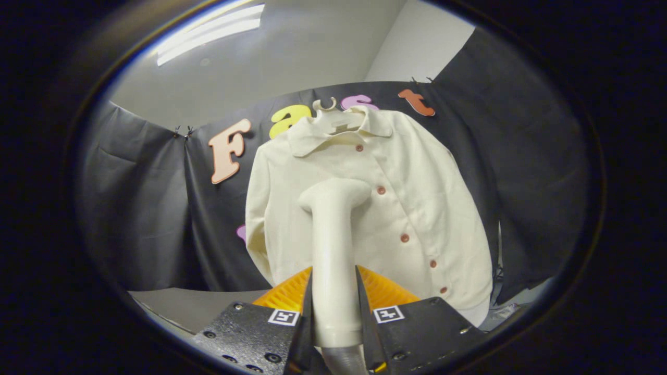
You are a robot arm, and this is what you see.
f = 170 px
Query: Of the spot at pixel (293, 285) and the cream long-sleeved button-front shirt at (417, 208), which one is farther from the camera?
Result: The cream long-sleeved button-front shirt at (417, 208)
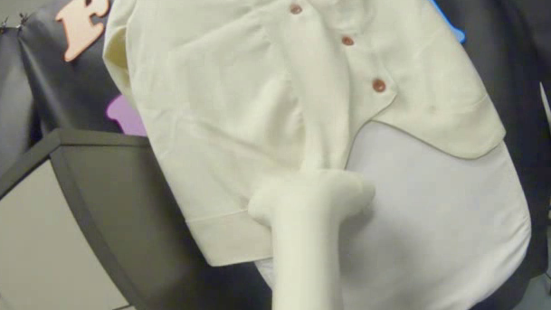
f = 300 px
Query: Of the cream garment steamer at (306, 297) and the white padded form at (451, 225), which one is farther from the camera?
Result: The white padded form
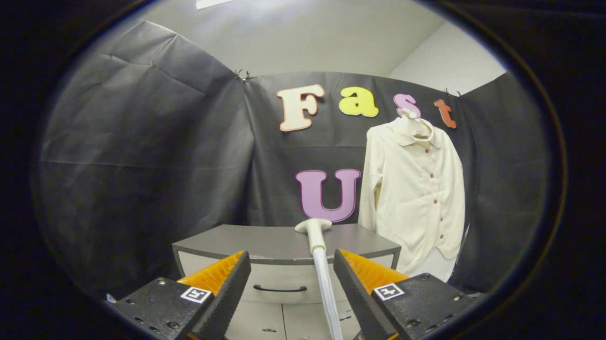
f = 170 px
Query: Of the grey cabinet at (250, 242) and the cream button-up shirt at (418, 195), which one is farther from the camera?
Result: The cream button-up shirt
